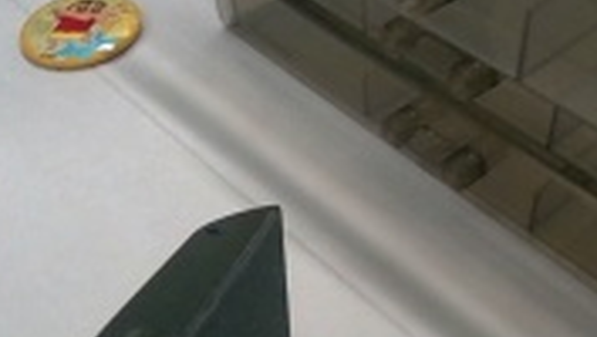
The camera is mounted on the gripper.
depth of pixel column 204, row 25 - 30.3 centimetres
pixel column 389, row 294 camera depth - 20.4 centimetres
pixel column 355, row 308 / pixel column 392, row 207 distance - 3.8 centimetres
pixel column 308, row 8 observed depth - 24.3 centimetres
camera range to pixel column 392, row 207 - 22.6 centimetres
camera-to-pixel column 355, row 308 distance - 20.3 centimetres
pixel column 116, row 291 ↔ pixel column 308, row 8 distance - 10.5 centimetres
